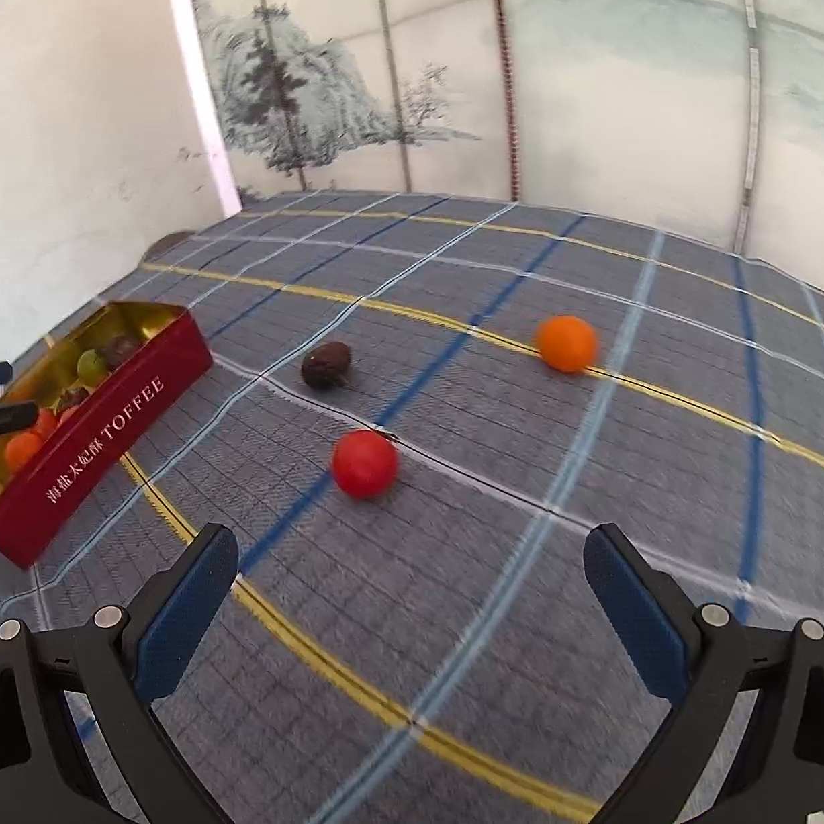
**Question:** How wide must the gripper open to fit around the red tomato near <366, 459>?
Options: 15 mm | 4 mm | 30 mm | 8 mm
**Answer:** 30 mm

**Question:** How far into the scene is the orange fruit near <567, 343>, counting from the camera?
Options: 111 mm | 54 mm | 227 mm
**Answer:** 227 mm

**Question:** In the real world, how wide is the dark fruit near <325, 367>?
Options: 4 mm | 16 mm | 8 mm | 30 mm
**Answer:** 30 mm

**Question:** The red tomato near <366, 459> and the dark fruit near <325, 367>: distance?
Options: 134 mm | 33 mm | 52 mm | 84 mm
**Answer:** 84 mm

**Question:** What is the distance between the camera and the red tomato near <366, 459>?
Options: 181 mm | 88 mm
**Answer:** 181 mm

